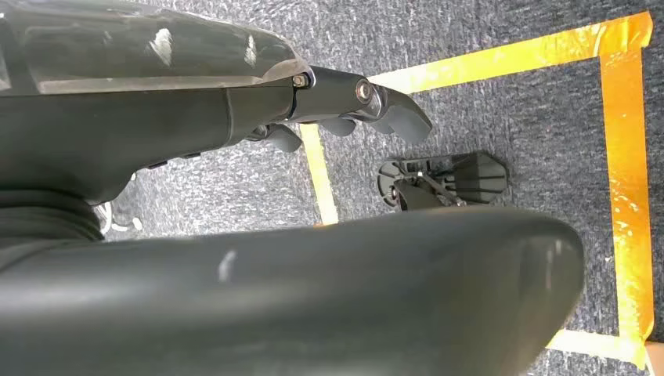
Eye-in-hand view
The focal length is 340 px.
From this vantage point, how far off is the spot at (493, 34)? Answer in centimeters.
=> 58.7 centimeters
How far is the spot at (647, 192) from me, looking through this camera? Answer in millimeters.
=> 543 millimeters
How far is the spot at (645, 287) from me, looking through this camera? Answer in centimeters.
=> 58.4 centimeters
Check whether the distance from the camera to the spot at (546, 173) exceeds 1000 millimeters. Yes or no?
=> No
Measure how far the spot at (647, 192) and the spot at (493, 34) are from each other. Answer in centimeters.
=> 36.2 centimeters
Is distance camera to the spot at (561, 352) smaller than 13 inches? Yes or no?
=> No
